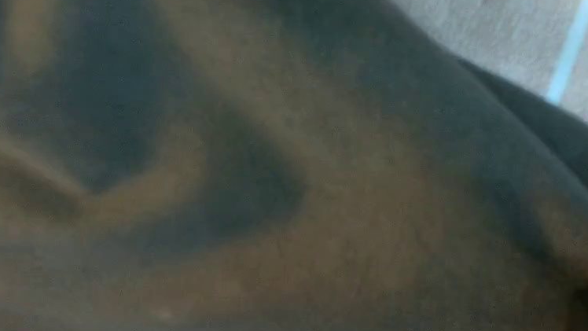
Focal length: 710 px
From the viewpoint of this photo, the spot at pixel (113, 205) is 15.7 centimetres away.
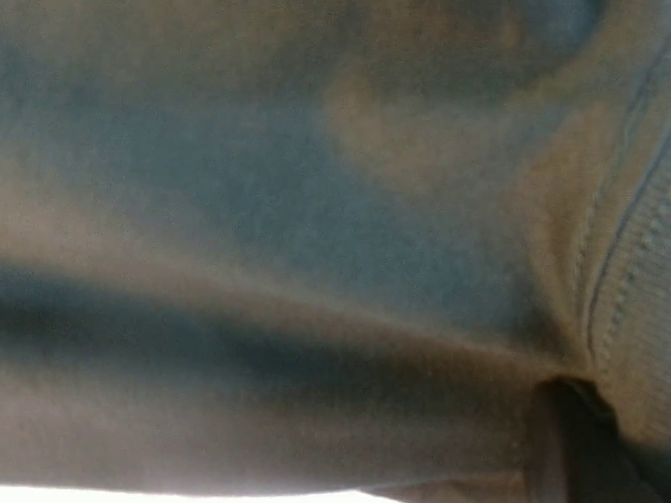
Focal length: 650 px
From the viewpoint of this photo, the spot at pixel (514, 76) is 11.4 centimetres away.
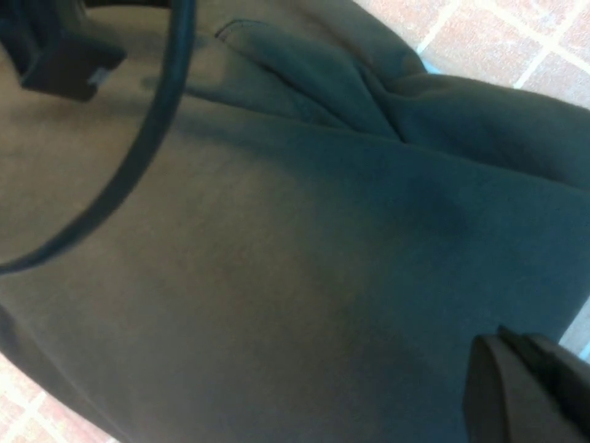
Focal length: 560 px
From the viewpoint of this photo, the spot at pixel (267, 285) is 24.6 centimetres away.
